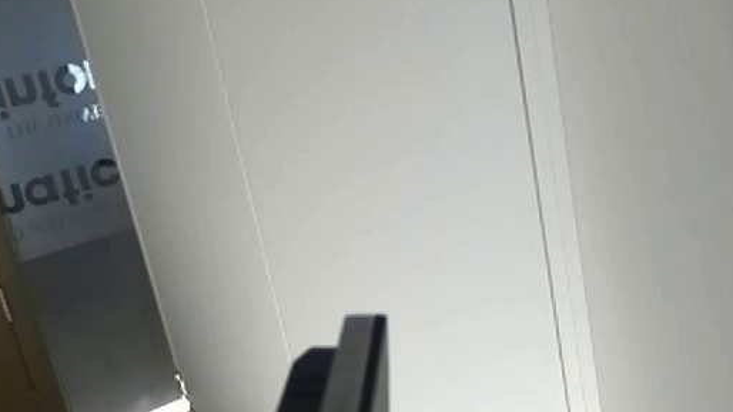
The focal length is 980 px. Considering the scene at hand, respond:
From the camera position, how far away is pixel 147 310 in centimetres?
297.0

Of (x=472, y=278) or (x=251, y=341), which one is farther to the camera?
(x=251, y=341)

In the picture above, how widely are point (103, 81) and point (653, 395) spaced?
4.278ft

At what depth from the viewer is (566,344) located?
798 mm

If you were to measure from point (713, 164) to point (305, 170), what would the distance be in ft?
2.015

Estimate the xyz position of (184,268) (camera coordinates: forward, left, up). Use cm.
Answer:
(169.3, 30.5, -10.7)

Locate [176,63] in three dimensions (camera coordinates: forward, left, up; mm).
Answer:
(1413, 265, 201)

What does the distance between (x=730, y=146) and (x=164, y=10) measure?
38.12 inches

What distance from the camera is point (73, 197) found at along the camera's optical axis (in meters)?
2.802

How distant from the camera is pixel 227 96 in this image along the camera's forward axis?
1.276m

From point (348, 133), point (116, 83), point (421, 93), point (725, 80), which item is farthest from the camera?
point (116, 83)

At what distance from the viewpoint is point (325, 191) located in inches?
43.63

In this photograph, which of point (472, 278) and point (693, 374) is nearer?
point (693, 374)

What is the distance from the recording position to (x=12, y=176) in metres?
2.710

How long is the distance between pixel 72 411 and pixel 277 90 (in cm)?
200.7

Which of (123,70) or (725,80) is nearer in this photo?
(725,80)

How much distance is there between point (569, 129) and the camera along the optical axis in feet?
2.336

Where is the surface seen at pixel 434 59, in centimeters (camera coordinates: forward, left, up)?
(84.3, -6.0, 12.7)

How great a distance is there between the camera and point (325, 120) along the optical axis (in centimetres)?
105.5

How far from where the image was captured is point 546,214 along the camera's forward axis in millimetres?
771

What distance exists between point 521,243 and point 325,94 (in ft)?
1.049

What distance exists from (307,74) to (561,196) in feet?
1.322

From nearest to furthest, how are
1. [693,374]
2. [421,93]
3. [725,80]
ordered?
1. [725,80]
2. [693,374]
3. [421,93]
